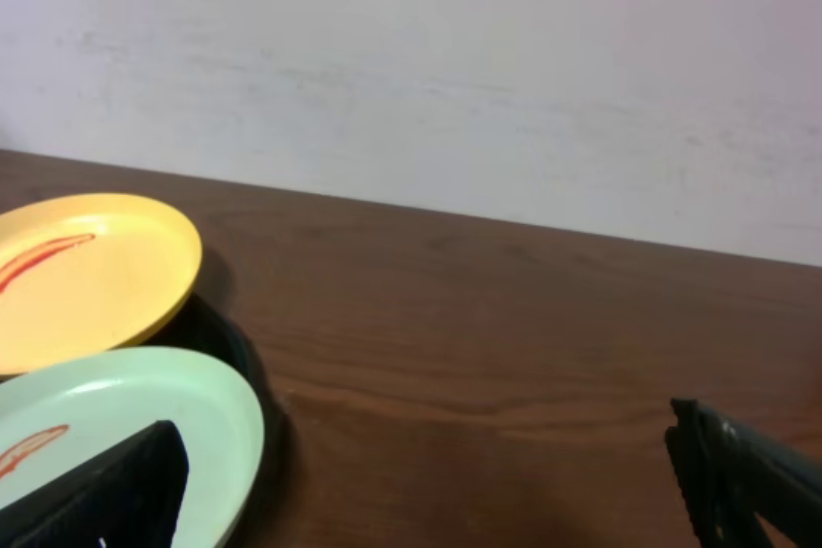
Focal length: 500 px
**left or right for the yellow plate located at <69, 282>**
Left.

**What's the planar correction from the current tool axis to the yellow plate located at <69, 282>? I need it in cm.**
25.6 centimeters to the left / 8.6 centimeters down.

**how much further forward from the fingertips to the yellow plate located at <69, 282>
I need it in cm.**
25.2 centimeters.

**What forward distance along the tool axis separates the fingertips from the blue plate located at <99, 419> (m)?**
0.141 meters.

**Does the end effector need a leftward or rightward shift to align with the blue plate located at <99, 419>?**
Left.

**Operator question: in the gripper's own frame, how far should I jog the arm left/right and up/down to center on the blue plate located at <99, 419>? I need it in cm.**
17.6 centimeters to the left / 11.7 centimeters down.

